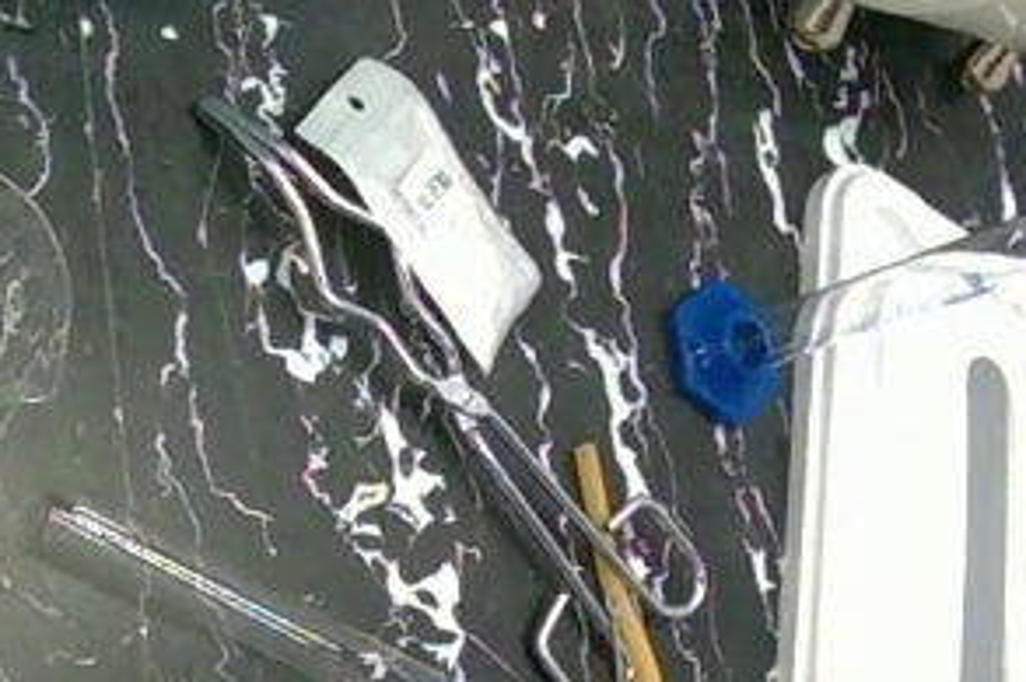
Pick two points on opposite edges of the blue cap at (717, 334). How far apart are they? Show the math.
True size ≈ 5.5 cm
Edges: (707, 281), (736, 425)
Size in the image = √((736 − 707)² + (425 − 281)²) = 147 px
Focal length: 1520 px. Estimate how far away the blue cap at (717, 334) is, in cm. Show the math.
Distance = focal length × true size / size in the image = 1520 × 5.5 / 147 = 56.9 cm
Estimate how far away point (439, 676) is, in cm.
46.9
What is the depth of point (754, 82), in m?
0.62
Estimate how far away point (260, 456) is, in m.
0.44
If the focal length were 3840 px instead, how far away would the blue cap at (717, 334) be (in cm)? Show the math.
Distance = focal length × true size / size in the image = 3840 × 5.5 / 147 = 143.7 cm
